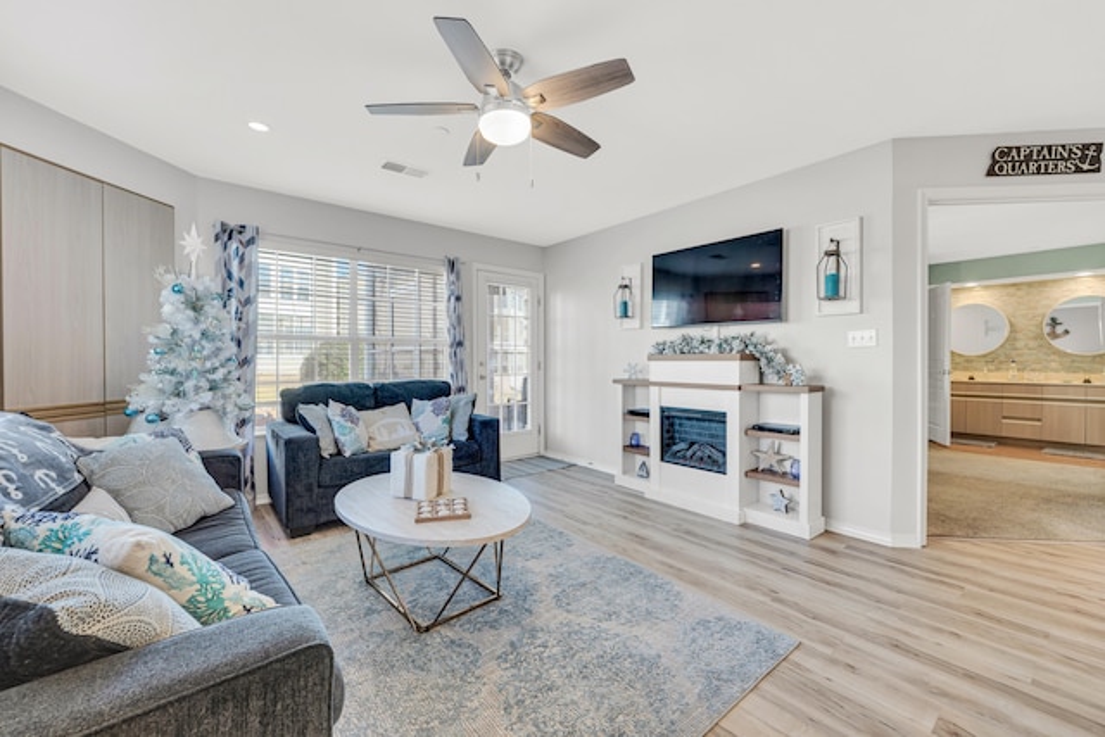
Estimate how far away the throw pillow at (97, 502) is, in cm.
162.7
